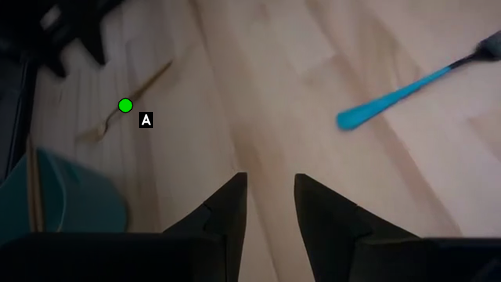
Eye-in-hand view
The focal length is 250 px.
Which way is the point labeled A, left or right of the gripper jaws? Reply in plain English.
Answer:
Left, as far as I can tell.
